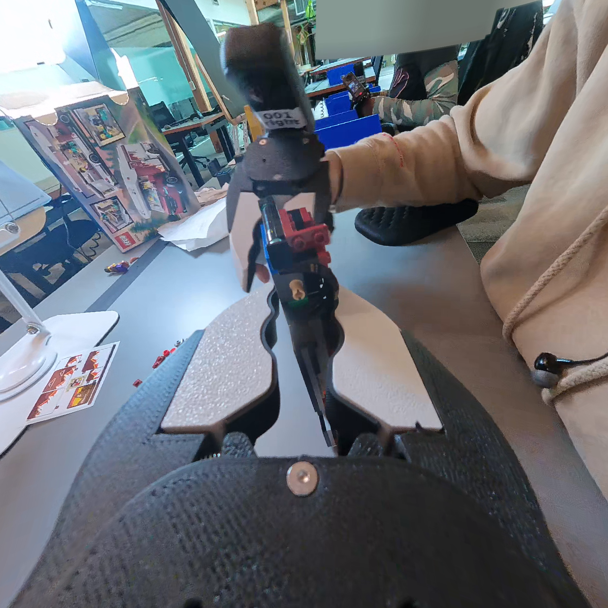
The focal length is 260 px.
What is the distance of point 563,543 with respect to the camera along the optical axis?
0.144m

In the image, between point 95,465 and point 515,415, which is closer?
point 95,465

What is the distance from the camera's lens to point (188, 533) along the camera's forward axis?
0.043 meters

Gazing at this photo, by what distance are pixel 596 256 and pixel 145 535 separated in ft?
0.862

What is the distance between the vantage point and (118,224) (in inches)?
22.14

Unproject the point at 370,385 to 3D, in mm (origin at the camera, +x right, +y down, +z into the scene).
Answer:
(19, 23, 73)

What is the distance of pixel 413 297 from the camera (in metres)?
0.301

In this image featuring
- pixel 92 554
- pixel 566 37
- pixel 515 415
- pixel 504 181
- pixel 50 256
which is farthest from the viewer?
pixel 50 256

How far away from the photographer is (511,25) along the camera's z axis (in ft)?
2.664

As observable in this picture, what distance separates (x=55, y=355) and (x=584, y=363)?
563 mm

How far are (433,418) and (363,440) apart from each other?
0.020 metres

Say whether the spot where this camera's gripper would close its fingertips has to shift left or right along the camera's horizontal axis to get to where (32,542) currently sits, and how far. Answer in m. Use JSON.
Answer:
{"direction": "left", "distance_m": 0.214}

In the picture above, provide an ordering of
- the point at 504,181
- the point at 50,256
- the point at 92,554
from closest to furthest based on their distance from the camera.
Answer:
the point at 92,554, the point at 504,181, the point at 50,256

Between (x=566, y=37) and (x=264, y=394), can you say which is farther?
(x=566, y=37)

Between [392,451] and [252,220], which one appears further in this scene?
[252,220]

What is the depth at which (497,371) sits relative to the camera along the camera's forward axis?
0.219 meters

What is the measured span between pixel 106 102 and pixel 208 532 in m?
0.707

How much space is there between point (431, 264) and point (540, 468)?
0.232 m

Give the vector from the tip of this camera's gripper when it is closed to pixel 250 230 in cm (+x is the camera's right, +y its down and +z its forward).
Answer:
(-4.7, -5.7, 8.4)

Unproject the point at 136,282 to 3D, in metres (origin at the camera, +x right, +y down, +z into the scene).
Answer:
(-0.312, -0.040, 0.474)

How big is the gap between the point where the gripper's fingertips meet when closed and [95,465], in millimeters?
109

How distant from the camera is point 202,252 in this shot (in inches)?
19.94

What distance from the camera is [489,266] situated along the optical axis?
0.269 m

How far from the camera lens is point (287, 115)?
211 mm

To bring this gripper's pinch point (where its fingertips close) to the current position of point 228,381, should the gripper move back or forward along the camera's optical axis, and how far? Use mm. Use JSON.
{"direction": "back", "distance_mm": 70}

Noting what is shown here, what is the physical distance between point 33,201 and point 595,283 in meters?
0.584

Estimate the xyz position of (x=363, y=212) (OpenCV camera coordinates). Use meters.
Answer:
(0.101, -0.156, 0.438)
